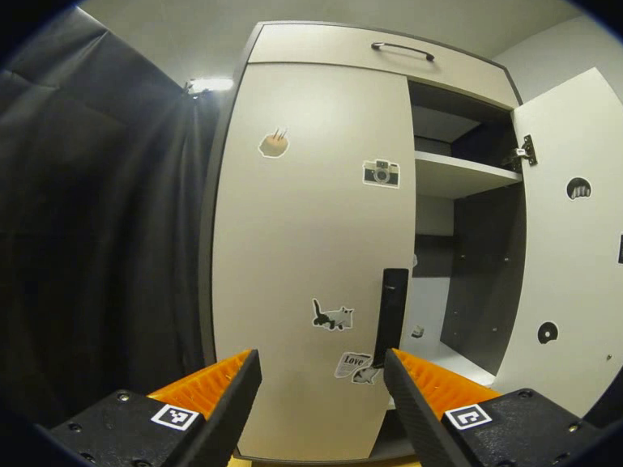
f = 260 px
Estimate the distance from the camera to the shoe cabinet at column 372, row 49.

about 31.1 cm

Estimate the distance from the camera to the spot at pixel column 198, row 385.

about 9.0 cm

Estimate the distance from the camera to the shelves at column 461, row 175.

about 38.3 cm

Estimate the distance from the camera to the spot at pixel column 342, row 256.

about 28.9 cm

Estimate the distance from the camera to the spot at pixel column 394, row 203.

about 29.5 cm

